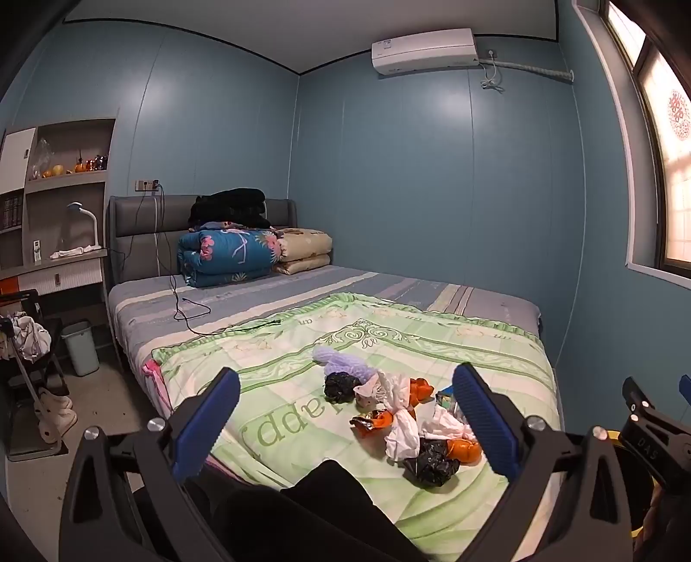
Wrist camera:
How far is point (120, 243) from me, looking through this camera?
About 128 cm.
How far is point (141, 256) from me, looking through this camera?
About 142 cm.
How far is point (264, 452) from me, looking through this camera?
About 37 cm.
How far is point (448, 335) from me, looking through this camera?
About 84 cm.
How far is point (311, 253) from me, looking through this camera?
About 214 cm.
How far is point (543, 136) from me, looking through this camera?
About 122 cm.
